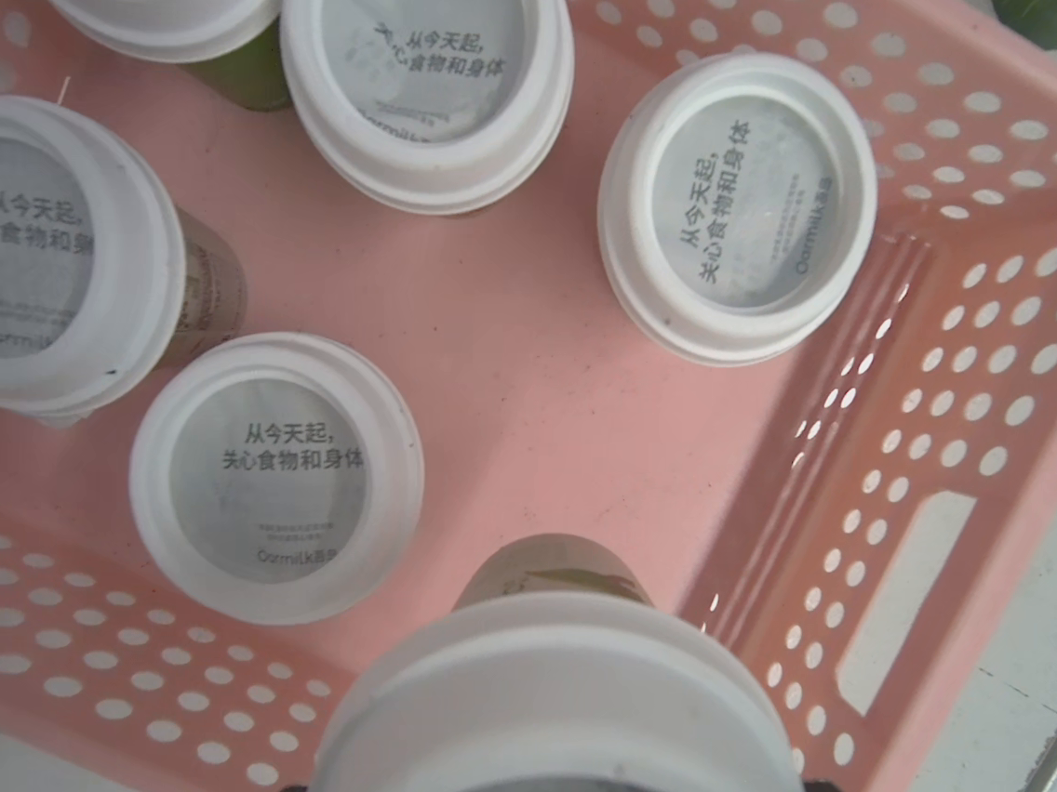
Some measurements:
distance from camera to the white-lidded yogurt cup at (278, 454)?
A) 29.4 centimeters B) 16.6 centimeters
B)
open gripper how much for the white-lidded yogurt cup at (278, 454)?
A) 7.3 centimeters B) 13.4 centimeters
A)
